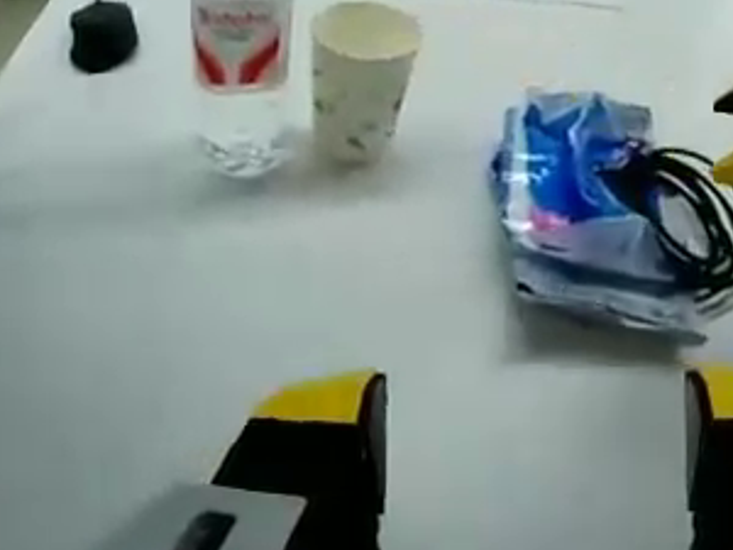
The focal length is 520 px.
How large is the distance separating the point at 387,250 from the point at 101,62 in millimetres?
281

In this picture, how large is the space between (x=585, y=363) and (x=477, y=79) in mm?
260

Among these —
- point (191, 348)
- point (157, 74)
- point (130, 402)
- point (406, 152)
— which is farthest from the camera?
point (157, 74)

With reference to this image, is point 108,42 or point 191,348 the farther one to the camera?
point 108,42

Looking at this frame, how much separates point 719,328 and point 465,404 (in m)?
0.160

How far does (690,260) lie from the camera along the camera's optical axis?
25.7 centimetres

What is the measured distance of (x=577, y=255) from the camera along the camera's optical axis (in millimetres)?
252

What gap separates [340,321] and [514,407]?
0.089 m

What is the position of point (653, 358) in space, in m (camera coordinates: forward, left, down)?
(0.241, -0.145, 0.050)

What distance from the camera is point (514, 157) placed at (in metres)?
0.301

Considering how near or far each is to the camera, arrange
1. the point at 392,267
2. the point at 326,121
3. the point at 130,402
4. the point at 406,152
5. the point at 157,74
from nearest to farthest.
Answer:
the point at 130,402 → the point at 392,267 → the point at 326,121 → the point at 406,152 → the point at 157,74

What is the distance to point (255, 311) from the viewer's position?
0.822 ft

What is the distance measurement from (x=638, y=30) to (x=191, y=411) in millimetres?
627

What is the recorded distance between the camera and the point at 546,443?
0.704 feet

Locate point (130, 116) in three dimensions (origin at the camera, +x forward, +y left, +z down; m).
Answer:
(0.329, 0.174, -0.096)

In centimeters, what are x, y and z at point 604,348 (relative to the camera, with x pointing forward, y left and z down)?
(24.6, -11.8, 4.2)

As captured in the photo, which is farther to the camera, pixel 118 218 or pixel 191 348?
pixel 118 218

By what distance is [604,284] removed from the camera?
0.826 feet

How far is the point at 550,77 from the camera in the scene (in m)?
0.413

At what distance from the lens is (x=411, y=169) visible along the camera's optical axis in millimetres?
320

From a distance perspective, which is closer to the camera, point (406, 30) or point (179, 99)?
point (406, 30)

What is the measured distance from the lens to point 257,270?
0.870 feet

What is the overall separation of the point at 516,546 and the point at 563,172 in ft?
0.704
